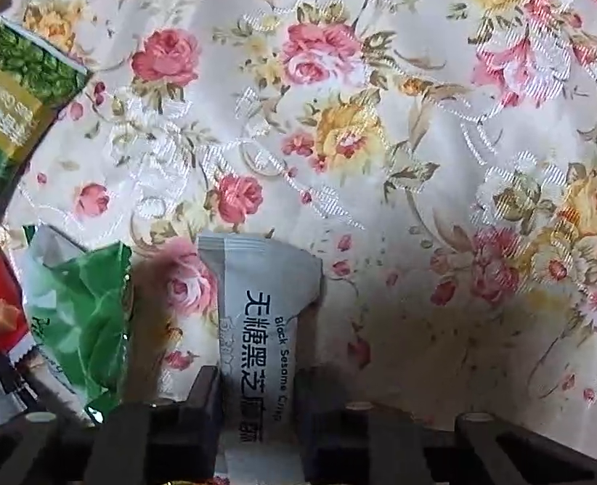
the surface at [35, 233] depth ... 17.5 centimeters
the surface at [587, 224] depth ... 16.7 centimeters
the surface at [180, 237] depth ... 18.3 centimeters
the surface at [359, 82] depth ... 18.0 centimeters
